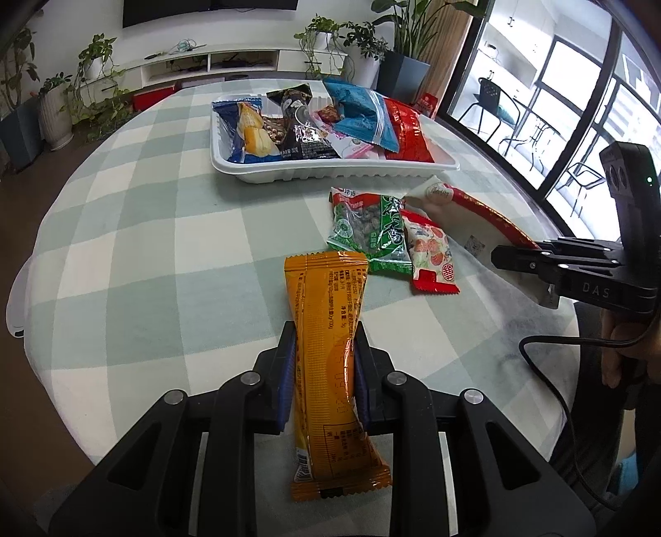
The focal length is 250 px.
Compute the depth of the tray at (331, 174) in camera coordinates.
The z-distance from the camera to the tray at (331, 174) is 24.4 cm.
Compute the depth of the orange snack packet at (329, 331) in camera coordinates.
The z-distance from the camera to the orange snack packet at (329, 331) is 11.7 cm.
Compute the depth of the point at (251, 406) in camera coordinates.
The z-distance from the camera to the point at (251, 406) is 7.0 cm.
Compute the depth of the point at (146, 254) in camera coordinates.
The z-distance from the camera to the point at (146, 254) is 15.9 cm.
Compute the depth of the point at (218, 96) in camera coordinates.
The z-distance from the camera to the point at (218, 96) is 35.7 cm.
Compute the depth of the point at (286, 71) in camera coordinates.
The z-distance from the camera to the point at (286, 71) is 150.5 cm.
